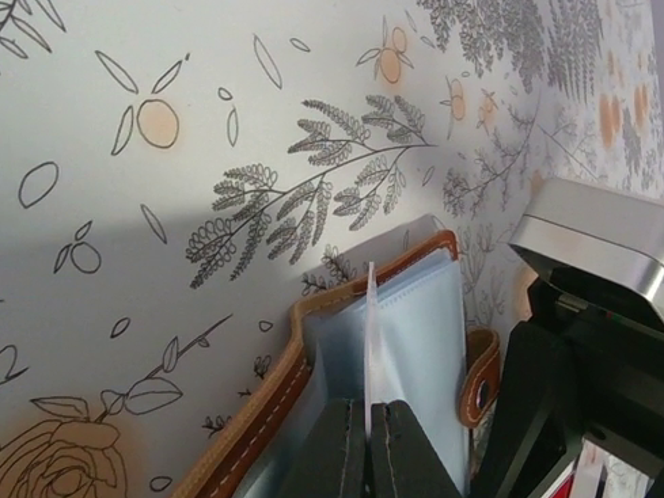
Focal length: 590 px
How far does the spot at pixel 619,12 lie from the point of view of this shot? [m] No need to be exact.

approximately 0.47 m

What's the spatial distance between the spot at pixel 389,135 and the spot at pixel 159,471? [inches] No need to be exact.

approximately 4 in

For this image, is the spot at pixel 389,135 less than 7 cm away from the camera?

no

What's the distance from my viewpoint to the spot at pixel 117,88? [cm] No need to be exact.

approximately 10 cm

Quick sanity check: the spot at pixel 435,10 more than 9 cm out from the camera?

yes

